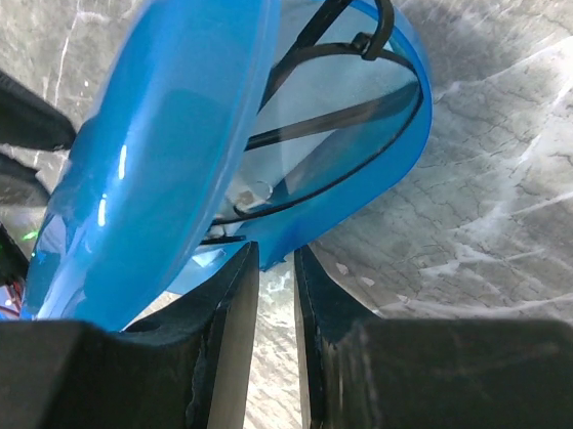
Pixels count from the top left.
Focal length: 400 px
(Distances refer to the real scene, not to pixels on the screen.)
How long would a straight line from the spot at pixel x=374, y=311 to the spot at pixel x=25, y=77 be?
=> Approx. 11.0 inches.
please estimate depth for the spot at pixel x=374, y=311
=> Approx. 5.7 inches.
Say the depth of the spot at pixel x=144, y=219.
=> Approx. 3.2 inches.
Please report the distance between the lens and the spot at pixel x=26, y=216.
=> Approx. 16.1 inches.
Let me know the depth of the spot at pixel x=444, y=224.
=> Approx. 4.5 inches.
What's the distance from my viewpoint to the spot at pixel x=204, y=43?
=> Approx. 2.7 inches.
